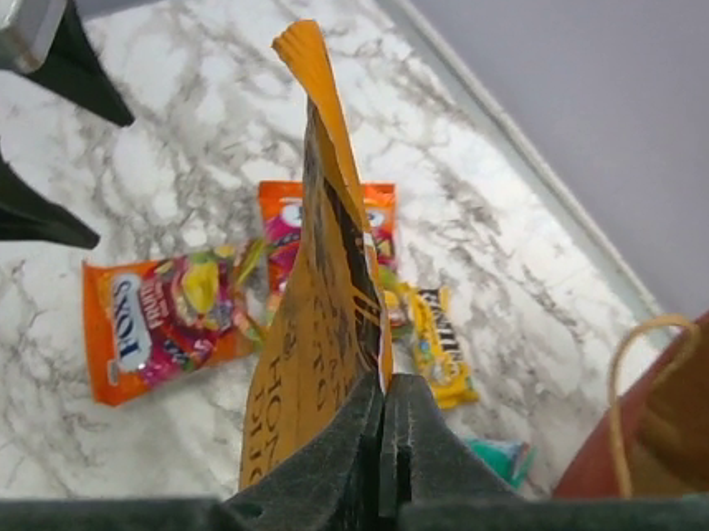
- What's the difference between how far the point at (486, 293) is and how far the point at (417, 478) is from the camera?
(A) 7 inches
(B) 22 inches
(C) 13 inches
(D) 39 inches
- (B)
- farther from camera: the point at (263, 225) or the point at (199, 482)?
(A) the point at (199, 482)
(B) the point at (263, 225)
- (B)
- Tell me how far into the scene the point at (149, 143) sits, measured from the camera.
(A) 271 inches
(B) 125 inches
(C) 27 inches
(D) 58 inches
- (C)
- depth from camera for the point at (227, 209)
(A) 26 inches
(B) 54 inches
- (A)
